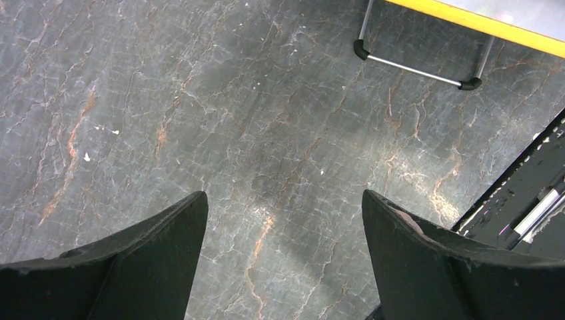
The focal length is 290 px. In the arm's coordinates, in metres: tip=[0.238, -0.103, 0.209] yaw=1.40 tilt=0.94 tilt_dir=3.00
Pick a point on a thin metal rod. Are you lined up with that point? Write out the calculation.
Thin metal rod: at (446, 80)
Spot straight below the gripper: (291, 186)
Gap right in the picture: about 0.190 m
Gap up in the picture: about 0.127 m
Picture right, in the arm's axes = (cos(yaw), sin(yaw)) = (cos(1.40), sin(1.40)) = (0.170, 0.985)
Picture up, in the arm's axes = (-sin(yaw), cos(yaw)) = (-0.985, 0.170)
Move = gap right * picture right + gap up * picture up = 0.190 * (0.170, 0.985) + 0.127 * (-0.985, 0.170) = (-0.093, 0.209) m
Goal = tip + move = (0.238, -0.103) + (-0.093, 0.209) = (0.145, 0.106) m
Length of the move = sqrt((-0.093)^2 + 0.209^2) = 0.229 m
Lined up (within 0.02 m)? 0.229 >= 0.02, so no
